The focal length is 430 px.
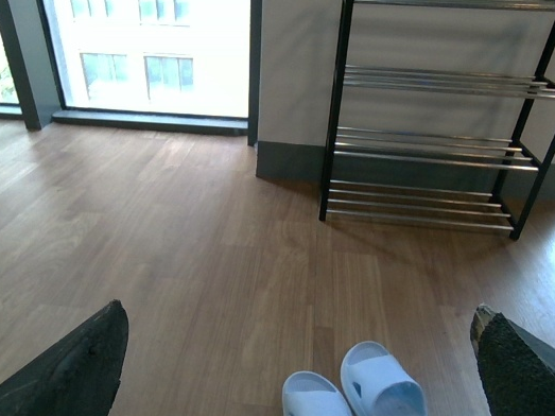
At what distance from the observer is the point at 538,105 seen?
1.164 m

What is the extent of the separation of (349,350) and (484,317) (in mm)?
643

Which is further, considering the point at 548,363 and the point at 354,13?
the point at 354,13

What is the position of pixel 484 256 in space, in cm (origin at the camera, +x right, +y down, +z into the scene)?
(46.6, 10.9, 96.8)

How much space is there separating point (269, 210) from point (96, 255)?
0.443 m

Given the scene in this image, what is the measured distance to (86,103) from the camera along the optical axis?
1991mm

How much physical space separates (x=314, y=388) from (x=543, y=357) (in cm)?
60.6

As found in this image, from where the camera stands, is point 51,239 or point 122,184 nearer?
point 51,239

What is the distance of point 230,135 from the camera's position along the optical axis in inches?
64.83

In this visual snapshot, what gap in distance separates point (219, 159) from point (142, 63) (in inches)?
31.82

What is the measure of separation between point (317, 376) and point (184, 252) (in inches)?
17.15

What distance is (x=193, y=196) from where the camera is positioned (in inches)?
46.49

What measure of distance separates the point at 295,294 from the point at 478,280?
38.7 centimetres

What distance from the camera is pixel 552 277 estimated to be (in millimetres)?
914

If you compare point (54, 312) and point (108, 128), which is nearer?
point (54, 312)

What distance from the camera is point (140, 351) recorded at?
0.699 m

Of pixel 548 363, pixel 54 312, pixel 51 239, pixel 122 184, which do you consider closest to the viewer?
pixel 548 363

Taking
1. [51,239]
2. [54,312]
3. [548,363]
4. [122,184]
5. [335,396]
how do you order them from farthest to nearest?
[122,184]
[51,239]
[54,312]
[335,396]
[548,363]

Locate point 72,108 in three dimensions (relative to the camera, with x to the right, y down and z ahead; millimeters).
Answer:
(-918, -445, 1866)

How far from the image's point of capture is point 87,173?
130.2cm

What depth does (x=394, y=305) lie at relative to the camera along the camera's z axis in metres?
0.821

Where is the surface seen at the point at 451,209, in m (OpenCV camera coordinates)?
(0.473, 0.005, 1.174)

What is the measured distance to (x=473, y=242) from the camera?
101.8 centimetres
